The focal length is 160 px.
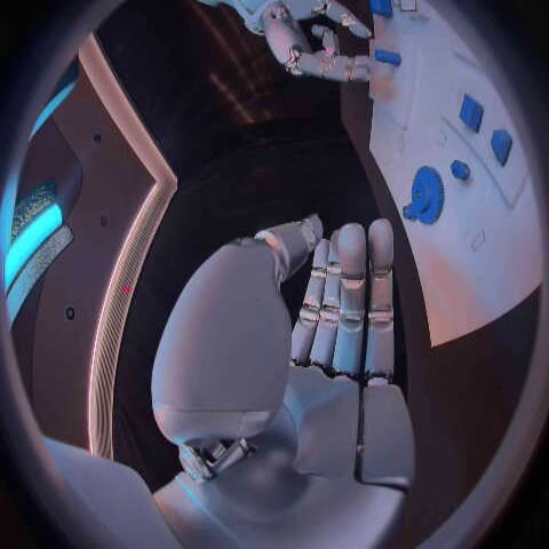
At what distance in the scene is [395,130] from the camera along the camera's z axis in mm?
178

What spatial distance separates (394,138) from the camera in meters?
0.19

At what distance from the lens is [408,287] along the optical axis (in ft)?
0.73

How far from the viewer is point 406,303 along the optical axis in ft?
0.76

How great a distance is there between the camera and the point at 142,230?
111.6 centimetres

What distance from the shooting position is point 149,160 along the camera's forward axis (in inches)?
49.36

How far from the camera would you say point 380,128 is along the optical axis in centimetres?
23.0

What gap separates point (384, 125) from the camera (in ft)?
0.68

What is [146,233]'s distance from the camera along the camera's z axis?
45.22 inches
